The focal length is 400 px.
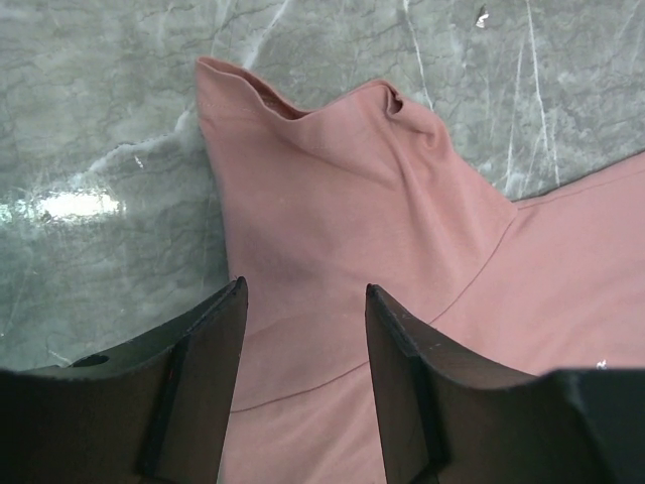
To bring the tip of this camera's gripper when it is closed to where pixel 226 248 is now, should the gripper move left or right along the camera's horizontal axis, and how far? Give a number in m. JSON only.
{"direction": "left", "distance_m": 0.043}

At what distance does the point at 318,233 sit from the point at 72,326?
130 mm

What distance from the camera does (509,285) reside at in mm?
290

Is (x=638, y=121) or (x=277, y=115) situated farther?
(x=638, y=121)

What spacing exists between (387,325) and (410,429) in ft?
0.104

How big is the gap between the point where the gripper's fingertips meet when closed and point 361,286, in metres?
0.096

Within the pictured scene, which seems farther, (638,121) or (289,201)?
(638,121)

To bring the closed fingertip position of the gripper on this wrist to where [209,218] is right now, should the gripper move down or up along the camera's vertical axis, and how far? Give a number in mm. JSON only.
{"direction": "up", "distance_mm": 31}

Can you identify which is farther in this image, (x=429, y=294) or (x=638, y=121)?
(x=638, y=121)

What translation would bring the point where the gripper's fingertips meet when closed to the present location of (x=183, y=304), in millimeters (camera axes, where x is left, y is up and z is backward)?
(64, -12, -50)

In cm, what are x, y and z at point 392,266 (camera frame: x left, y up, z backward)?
(-4.5, -1.4, -24.7)

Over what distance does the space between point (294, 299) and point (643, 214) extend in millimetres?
327

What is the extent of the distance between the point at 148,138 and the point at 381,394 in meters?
0.153

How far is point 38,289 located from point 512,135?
0.296 m

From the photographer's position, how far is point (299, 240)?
220mm

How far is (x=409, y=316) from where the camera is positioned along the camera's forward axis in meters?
0.109

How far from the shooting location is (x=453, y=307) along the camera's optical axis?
27.0 centimetres

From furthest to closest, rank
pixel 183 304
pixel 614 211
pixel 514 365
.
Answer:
pixel 614 211
pixel 514 365
pixel 183 304

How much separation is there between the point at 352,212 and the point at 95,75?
0.471 feet

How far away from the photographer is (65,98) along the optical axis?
6.68 inches

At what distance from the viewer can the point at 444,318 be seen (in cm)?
26.8

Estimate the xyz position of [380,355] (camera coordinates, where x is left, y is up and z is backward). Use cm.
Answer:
(-1.7, -3.2, -11.4)

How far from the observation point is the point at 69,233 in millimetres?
176

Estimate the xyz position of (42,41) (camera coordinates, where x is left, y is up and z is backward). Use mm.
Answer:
(117, 85, -164)

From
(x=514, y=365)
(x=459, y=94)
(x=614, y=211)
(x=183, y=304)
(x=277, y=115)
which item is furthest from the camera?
(x=614, y=211)

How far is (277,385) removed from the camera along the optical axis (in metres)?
0.222

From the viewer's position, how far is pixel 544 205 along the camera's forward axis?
288 millimetres
